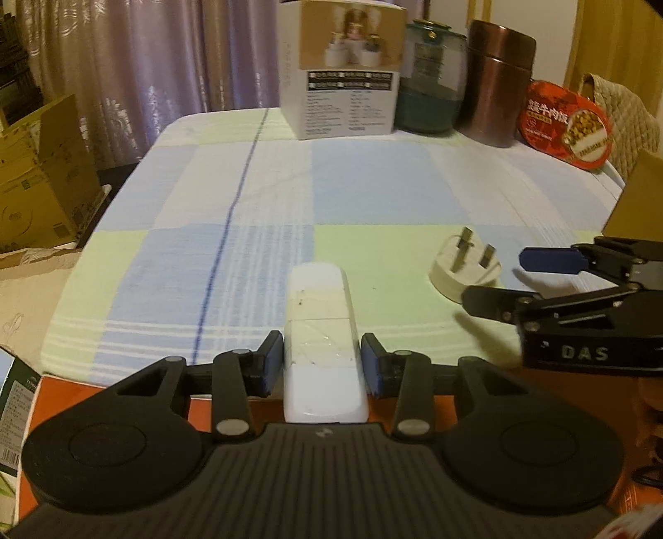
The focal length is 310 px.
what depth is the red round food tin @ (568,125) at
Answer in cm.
37.8 cm or so.
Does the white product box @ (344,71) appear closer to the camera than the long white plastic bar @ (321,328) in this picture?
No
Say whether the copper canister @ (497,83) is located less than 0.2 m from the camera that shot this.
No
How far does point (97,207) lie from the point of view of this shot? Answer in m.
Depth: 0.855 m.
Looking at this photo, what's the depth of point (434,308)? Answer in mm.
I'd say 203 mm.
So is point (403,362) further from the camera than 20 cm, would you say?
No
